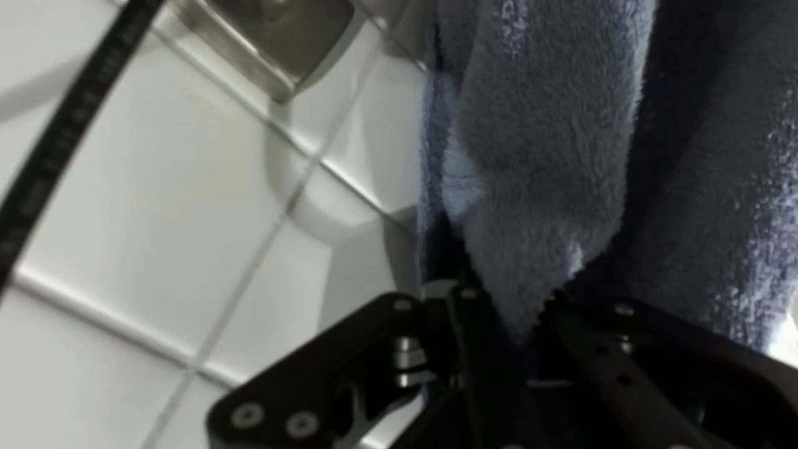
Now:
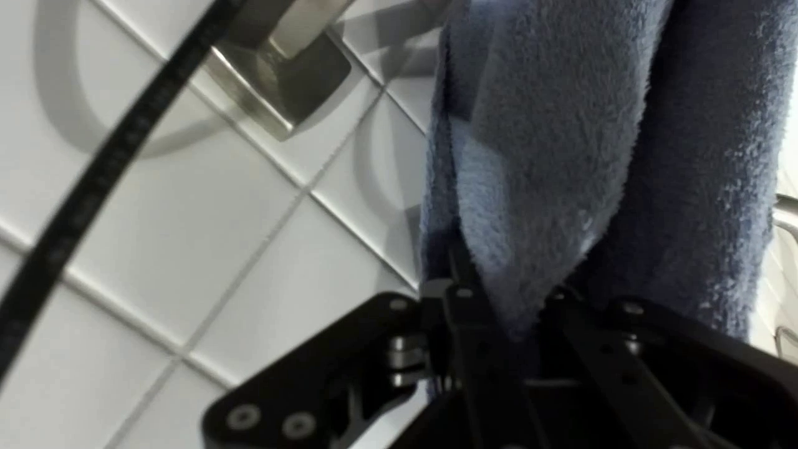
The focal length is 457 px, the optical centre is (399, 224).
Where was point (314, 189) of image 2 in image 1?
[325, 157]
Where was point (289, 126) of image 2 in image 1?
[291, 84]
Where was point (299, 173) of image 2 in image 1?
[306, 139]
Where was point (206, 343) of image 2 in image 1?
[221, 350]
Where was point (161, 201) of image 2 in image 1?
[150, 187]
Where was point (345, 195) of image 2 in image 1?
[359, 162]
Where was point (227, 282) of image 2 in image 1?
[239, 276]
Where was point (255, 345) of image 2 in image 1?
[277, 344]
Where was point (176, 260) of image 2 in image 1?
[177, 256]
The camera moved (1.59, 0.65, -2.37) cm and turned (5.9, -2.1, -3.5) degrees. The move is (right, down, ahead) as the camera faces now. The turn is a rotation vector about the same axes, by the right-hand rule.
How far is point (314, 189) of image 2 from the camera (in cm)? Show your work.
In image 1: (325, 157)
Lens distortion: small
Without the rotation = (325, 157) rotated by (-5.9, 2.1, 3.5) degrees = (345, 201)
Disparity in x = 345 - 314 = 31 px
Pixels from centre = 345 - 399 = -54 px
Depth = (focal length · move right - pixels from centre · move ahead) / disparity = (457 · 1.59 - (-54) · (-2.37)) / 31 = (726.63 - 127.98) / 31 = 598.65 / 31 = 19.3 cm
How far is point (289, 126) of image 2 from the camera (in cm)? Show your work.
In image 1: (291, 84)
Lens distortion: small
Without the rotation = (291, 84) rotated by (-5.9, 2.1, 3.5) degrees = (318, 129)
Disparity in x = 318 - 289 = 29 px
Pixels from centre = 318 - 399 = -81 px
Depth = (focal length · move right - pixels from centre · move ahead) / disparity = (457 · 1.59 - (-81) · (-2.37)) / 29 = (726.63 - 191.97) / 29 = 534.66 / 29 = 18.4 cm
